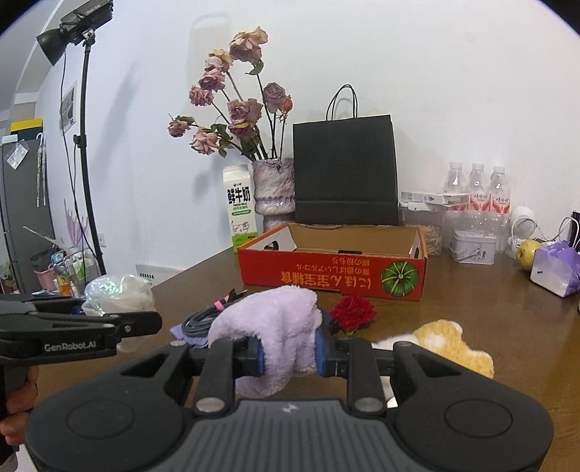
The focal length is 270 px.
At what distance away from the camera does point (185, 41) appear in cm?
74.1

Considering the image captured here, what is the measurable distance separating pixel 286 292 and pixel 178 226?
3.379 feet

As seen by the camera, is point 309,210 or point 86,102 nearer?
point 309,210

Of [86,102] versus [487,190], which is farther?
[86,102]

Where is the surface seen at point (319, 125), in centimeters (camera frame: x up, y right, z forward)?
(33.2, 6.8, 59.1)

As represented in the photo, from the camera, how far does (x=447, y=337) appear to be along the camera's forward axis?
0.686 ft

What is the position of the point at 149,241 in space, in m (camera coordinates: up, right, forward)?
(0.098, -0.676, 1.155)

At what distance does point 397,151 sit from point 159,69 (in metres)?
1.014

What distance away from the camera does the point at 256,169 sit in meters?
0.679

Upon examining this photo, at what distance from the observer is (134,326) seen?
0.542 ft

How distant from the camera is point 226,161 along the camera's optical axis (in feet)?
2.789

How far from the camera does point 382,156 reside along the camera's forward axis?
1.775ft

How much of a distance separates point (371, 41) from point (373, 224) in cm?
52.6

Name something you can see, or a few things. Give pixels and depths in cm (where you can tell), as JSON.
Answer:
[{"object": "tin", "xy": [473, 247], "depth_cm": 49.5}, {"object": "coiled cable", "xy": [203, 320]}, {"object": "white-and-yellow plush toy", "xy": [446, 341], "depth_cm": 20.5}, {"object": "fluffy purple towel", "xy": [268, 327], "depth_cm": 11.0}]

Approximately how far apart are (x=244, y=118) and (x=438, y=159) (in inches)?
19.48

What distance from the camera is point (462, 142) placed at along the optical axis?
0.542 meters

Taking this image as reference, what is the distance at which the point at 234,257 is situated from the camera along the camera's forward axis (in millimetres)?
682

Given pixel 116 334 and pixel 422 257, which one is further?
pixel 422 257
